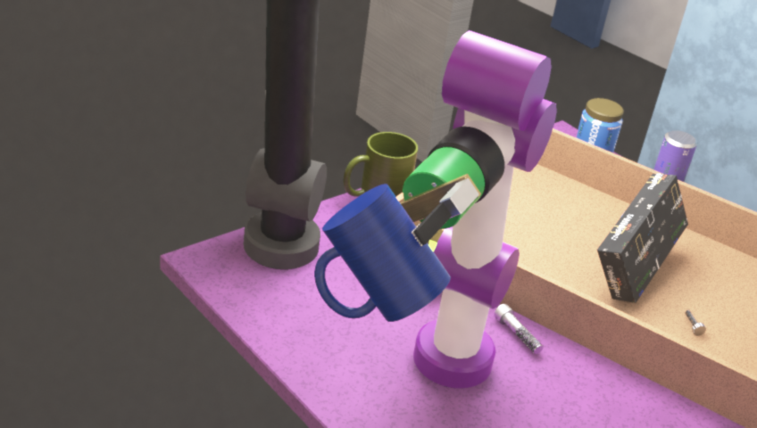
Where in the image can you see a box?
[643,237]

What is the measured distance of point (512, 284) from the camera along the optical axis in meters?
1.427

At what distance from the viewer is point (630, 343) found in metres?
1.355

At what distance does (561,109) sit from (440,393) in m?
2.930

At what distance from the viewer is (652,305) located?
58.79 inches

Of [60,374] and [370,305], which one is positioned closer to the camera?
[370,305]

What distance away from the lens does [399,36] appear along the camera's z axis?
11.471 feet

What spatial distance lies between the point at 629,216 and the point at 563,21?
11.000 feet

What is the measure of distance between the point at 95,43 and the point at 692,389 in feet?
10.629

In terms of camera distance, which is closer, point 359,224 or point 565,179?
point 359,224

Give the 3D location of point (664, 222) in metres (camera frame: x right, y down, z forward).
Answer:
(0.424, 0.013, 1.512)

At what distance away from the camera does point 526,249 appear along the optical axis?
61.88 inches

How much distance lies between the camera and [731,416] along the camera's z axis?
1313 mm

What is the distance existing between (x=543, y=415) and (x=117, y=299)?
177.1 cm

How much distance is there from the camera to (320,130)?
12.108ft

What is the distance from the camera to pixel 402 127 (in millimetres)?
3624

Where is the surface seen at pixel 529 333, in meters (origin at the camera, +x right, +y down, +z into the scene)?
(0.205, 0.162, 1.380)

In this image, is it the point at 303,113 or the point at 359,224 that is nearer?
the point at 359,224
